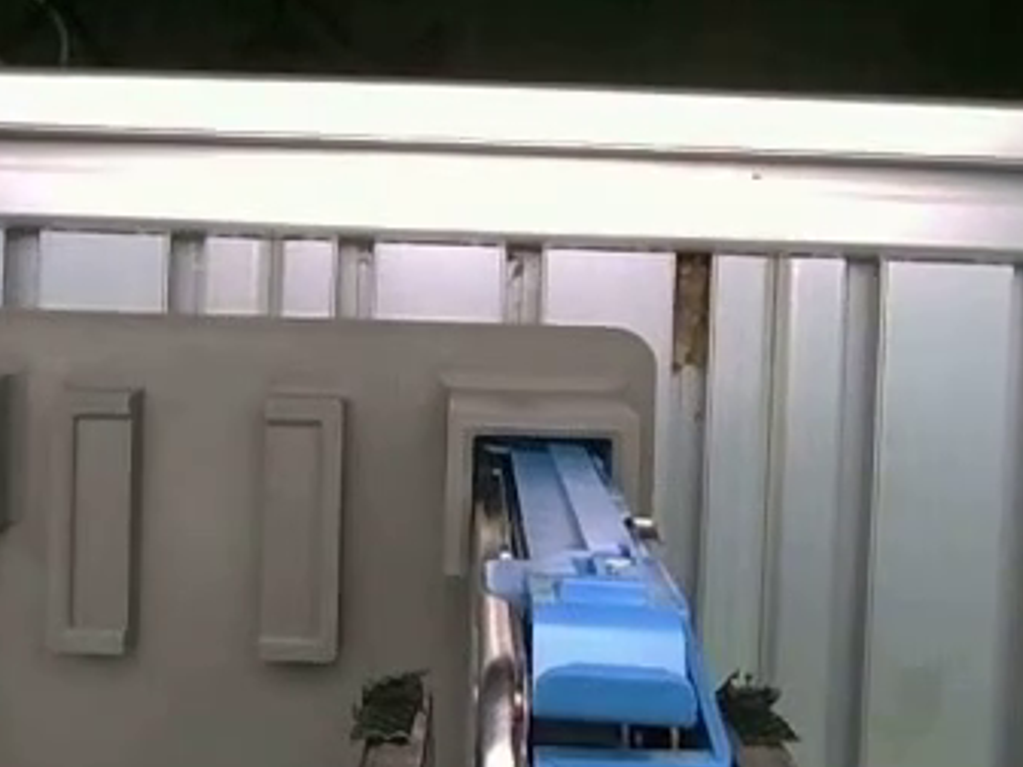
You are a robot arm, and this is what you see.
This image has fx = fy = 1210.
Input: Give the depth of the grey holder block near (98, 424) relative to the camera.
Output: 26.9 cm
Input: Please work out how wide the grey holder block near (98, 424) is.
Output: 1.9 cm
